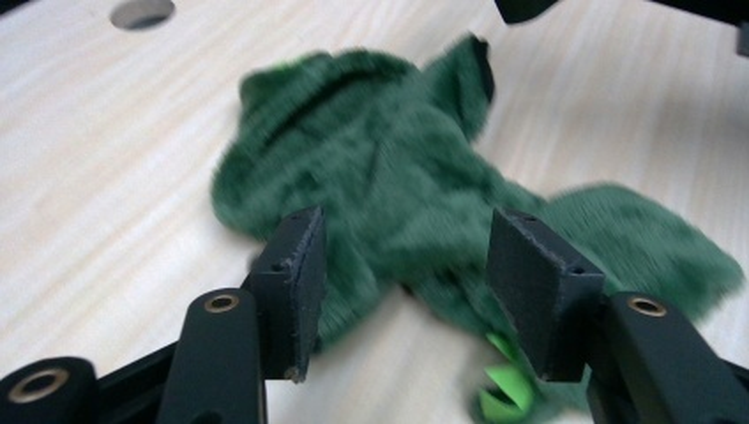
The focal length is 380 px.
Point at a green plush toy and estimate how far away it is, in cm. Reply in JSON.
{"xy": [359, 126], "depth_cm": 20.3}
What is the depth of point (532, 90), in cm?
27.0
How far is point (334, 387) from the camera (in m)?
0.17
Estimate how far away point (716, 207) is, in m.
0.22
